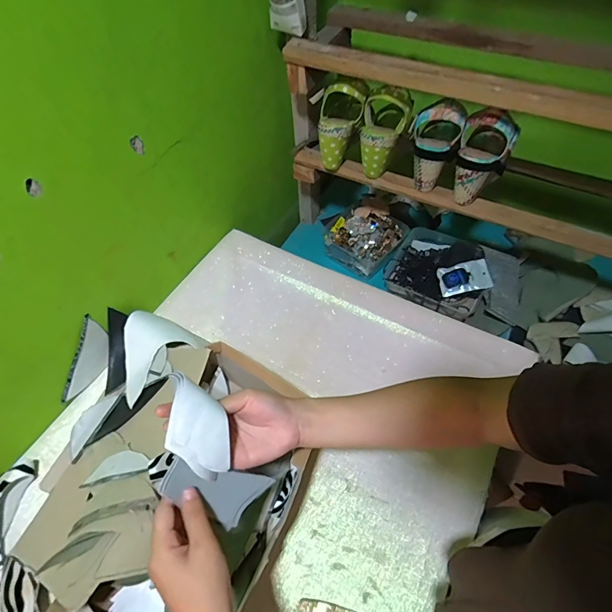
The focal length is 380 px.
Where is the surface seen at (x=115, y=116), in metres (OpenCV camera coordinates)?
(-0.248, -0.246, 0.492)

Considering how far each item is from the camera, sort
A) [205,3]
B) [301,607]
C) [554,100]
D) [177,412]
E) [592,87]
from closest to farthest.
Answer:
1. [177,412]
2. [301,607]
3. [554,100]
4. [205,3]
5. [592,87]

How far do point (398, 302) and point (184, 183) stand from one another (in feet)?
1.405

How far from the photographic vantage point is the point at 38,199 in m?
0.439

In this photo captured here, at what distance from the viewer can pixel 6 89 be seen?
37.2cm

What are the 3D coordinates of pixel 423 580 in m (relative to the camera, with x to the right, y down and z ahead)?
(0.144, 0.336, 0.463)

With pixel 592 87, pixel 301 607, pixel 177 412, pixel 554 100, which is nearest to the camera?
pixel 177 412

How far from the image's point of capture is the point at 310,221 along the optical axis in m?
1.000

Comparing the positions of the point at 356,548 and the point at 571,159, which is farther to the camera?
the point at 571,159

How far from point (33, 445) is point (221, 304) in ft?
1.156

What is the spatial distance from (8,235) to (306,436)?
0.398 meters

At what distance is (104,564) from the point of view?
0.409m

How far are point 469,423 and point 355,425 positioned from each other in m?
0.111

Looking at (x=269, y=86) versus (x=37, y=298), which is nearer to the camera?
(x=37, y=298)

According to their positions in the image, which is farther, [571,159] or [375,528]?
[571,159]

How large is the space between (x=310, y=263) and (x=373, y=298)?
14.0 centimetres

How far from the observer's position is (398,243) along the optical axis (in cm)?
86.5

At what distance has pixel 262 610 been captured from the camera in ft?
1.486

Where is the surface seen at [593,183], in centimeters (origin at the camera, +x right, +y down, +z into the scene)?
(52.9, -22.6, 69.7)

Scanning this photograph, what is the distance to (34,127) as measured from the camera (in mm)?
402

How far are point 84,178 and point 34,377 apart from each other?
11.23 inches

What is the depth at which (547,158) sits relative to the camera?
2.323ft

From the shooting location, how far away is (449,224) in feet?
3.237
